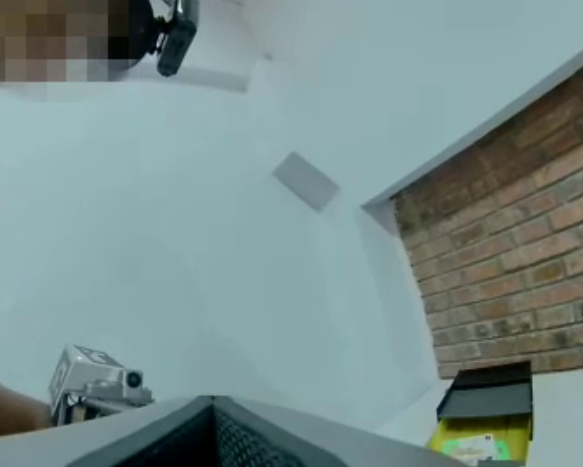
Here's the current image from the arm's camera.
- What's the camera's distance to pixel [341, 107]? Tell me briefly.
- Roughly 1021 mm.
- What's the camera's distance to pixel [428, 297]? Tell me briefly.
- Roughly 928 mm.
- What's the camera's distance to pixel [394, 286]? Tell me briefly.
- Roughly 920 mm.
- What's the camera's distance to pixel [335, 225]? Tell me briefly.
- Roughly 1026 mm.
